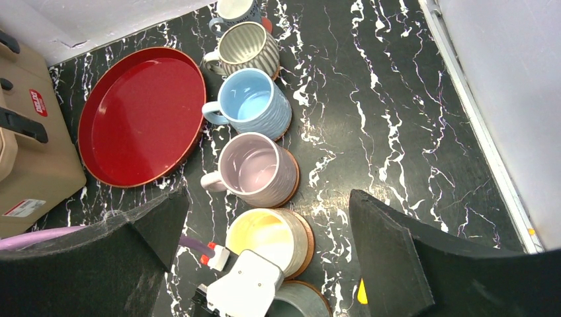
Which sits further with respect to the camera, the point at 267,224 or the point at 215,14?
the point at 215,14

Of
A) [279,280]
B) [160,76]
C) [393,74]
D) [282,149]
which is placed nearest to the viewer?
[279,280]

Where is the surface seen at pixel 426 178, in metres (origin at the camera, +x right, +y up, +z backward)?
(0.213, -0.025, -0.419)

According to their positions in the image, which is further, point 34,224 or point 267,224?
point 34,224

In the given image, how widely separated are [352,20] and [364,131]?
21.8cm

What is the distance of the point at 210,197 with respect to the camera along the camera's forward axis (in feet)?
1.662

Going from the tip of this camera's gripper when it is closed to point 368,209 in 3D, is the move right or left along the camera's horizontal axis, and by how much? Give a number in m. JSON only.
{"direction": "right", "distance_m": 0.044}

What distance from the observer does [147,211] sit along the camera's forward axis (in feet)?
0.351

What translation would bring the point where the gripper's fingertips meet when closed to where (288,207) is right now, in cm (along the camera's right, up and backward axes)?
(2.0, -5.7, -31.4)

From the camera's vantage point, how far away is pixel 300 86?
1.694ft

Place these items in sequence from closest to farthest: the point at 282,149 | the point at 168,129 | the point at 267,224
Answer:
the point at 267,224 < the point at 282,149 < the point at 168,129

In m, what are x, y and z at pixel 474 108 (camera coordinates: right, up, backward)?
(0.290, 0.079, -0.427)

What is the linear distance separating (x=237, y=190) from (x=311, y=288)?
175 mm

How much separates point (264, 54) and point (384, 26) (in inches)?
8.72

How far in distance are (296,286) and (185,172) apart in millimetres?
287

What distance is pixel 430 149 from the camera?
16.85 inches

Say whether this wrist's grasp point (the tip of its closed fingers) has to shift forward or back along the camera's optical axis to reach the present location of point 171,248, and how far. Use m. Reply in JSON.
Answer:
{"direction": "back", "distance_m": 0.021}

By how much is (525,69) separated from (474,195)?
0.170m

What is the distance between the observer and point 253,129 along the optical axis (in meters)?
0.439

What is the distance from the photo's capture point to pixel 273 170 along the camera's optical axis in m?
0.469

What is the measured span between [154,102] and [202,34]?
179mm

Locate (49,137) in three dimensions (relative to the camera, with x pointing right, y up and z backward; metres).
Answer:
(-0.455, 0.047, -0.557)

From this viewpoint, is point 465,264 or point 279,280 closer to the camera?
point 465,264

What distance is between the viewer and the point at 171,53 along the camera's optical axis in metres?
0.601

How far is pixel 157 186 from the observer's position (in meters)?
0.543

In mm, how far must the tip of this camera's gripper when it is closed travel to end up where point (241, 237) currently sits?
257

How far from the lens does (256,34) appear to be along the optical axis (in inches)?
18.93
